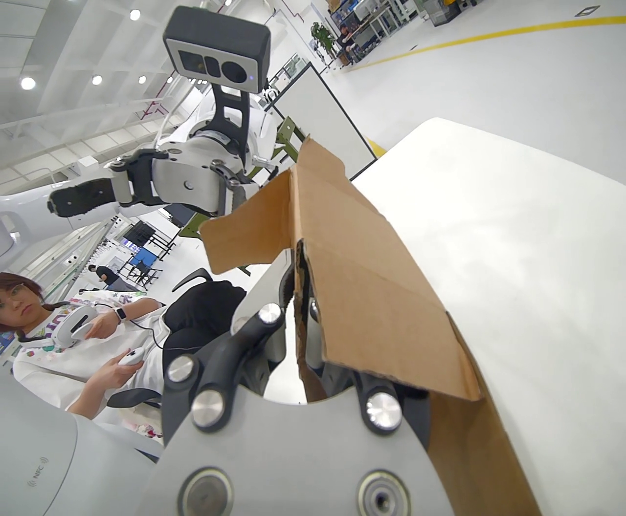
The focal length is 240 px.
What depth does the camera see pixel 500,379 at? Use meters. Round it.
0.17 meters
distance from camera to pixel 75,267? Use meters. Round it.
4.70 meters
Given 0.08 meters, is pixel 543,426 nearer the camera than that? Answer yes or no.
No
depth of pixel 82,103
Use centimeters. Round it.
430 centimeters
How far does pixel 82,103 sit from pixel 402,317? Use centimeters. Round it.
701 centimeters
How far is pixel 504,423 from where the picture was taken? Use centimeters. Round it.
16 centimeters
